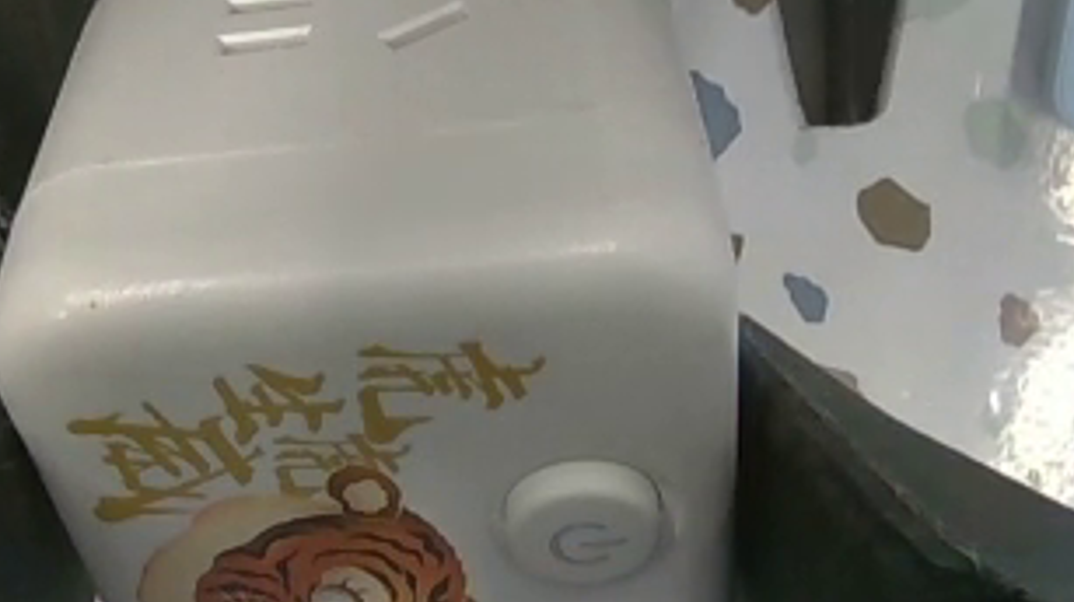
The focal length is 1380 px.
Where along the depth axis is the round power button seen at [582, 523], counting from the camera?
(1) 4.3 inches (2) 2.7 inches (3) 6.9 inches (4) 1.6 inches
(1) 4.3 inches
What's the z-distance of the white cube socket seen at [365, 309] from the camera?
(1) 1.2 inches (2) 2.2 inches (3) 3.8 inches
(3) 3.8 inches
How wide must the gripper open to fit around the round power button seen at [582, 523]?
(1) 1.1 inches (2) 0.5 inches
(2) 0.5 inches
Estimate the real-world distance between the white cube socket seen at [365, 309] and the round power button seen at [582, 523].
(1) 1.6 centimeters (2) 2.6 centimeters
(2) 2.6 centimeters
